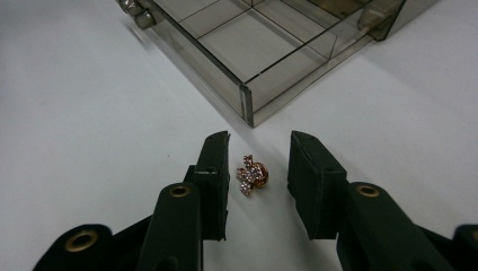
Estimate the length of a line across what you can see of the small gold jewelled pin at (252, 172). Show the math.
Real size ≈ 1.4 cm
Opposite edges: (240, 188), (261, 162)
Size in the image = √((261 − 240)² + (188 − 162)²) = 33 px
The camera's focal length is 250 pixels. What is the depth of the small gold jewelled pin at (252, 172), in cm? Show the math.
Depth = focal length × real size / size in the image = 250 × 1.4 / 33 = 10.6 cm
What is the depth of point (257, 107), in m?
0.131
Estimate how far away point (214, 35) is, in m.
0.168
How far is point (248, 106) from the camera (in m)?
0.113
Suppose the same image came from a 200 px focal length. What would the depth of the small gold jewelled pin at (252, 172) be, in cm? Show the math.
Depth = focal length × real size / size in the image = 200 × 1.4 / 33 = 8.5 cm
